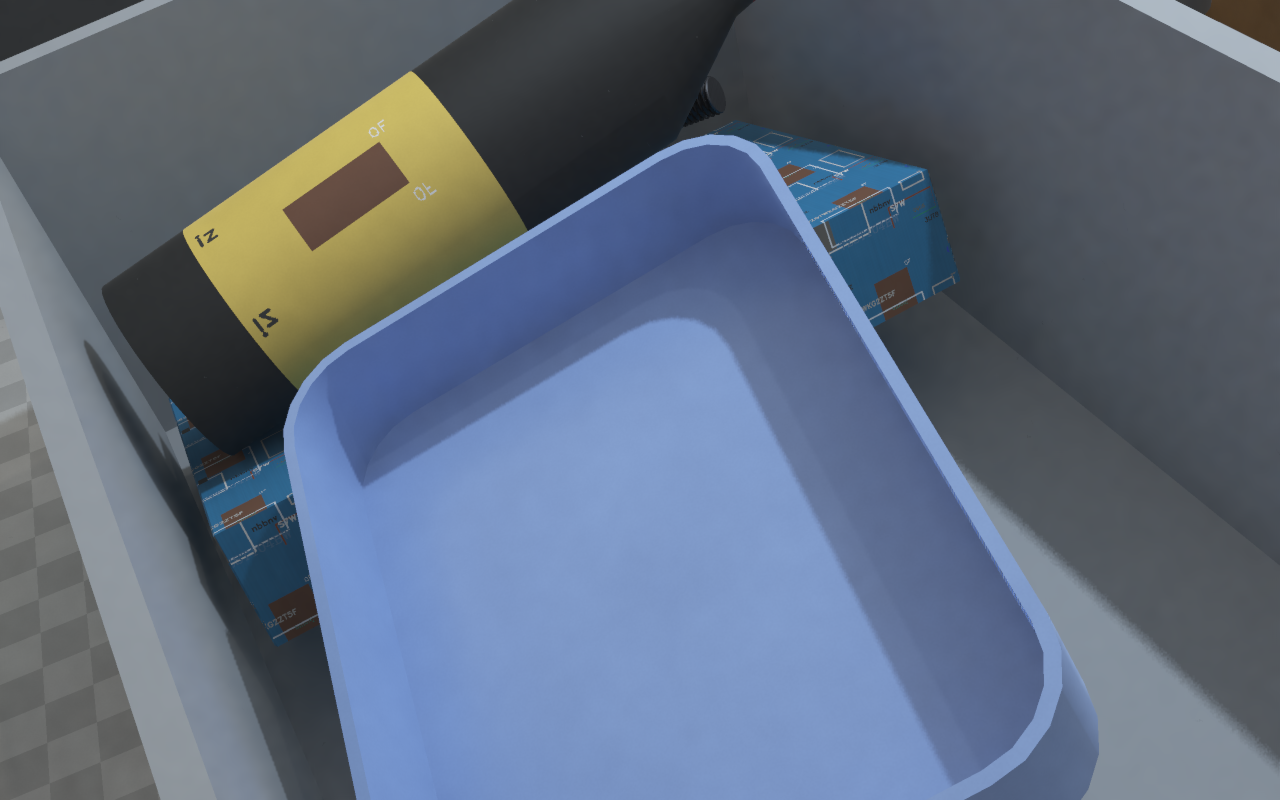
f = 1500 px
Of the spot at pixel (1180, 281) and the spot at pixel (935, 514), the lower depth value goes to the spot at pixel (935, 514).
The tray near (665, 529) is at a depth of 0.508 m.
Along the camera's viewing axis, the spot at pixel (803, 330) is 0.528 m out.
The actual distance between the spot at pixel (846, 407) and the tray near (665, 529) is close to 0.073 m.
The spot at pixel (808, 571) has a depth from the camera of 0.476 m.
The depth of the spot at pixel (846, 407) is 0.503 m.
